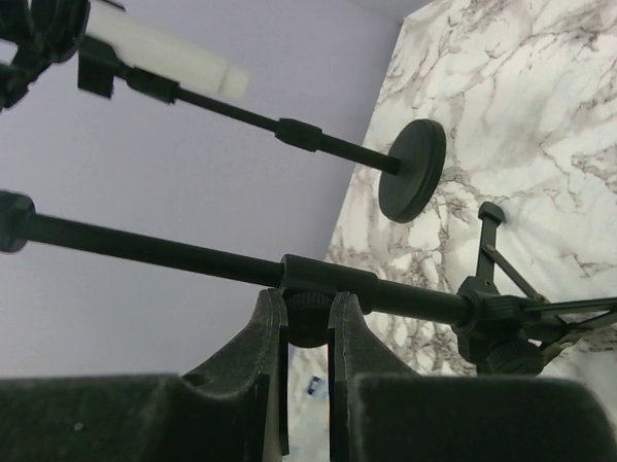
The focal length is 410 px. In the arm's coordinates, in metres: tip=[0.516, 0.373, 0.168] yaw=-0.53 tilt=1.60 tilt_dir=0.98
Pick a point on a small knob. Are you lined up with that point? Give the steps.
Small knob: pixel (308, 320)
Going straight down, the gripper lands at: (315, 302)
Gap right in the image ≈ -0.002 m
Gap up in the image ≈ -0.007 m
Image right, in the arm's axes = (cos(yaw), sin(yaw)) = (cos(-0.53), sin(-0.53)) = (0.863, -0.506)
Image up, in the arm's axes = (-sin(yaw), cos(yaw)) = (0.506, 0.863)
Move = gap right * image right + gap up * image up = -0.002 * (0.863, -0.506) + (-0.007) * (0.506, 0.863) = (-0.005, -0.005) m
Goal = tip + move = (0.516, 0.373) + (-0.005, -0.005) = (0.511, 0.368) m
Distance to move = sqrt((-0.005)^2 + (-0.005)^2) = 0.007 m
Lined up (within 0.02 m)? 0.007 < 0.02, so yes
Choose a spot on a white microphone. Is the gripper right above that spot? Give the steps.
White microphone: pixel (169, 49)
Going straight down, the gripper lands at: (315, 302)
Gap right in the image ≈ -0.040 m
Gap up in the image ≈ 0.224 m
Image right, in the arm's axes = (cos(yaw), sin(yaw)) = (cos(-0.53), sin(-0.53)) = (0.863, -0.506)
Image up, in the arm's axes = (-sin(yaw), cos(yaw)) = (0.506, 0.863)
Move = gap right * image right + gap up * image up = -0.040 * (0.863, -0.506) + 0.224 * (0.506, 0.863) = (0.079, 0.214) m
Goal = tip + move = (0.516, 0.373) + (0.079, 0.214) = (0.595, 0.587) m
Distance to move = sqrt(0.079^2 + 0.214^2) = 0.228 m
Lined up (within 0.02 m)? 0.228 >= 0.02, so no
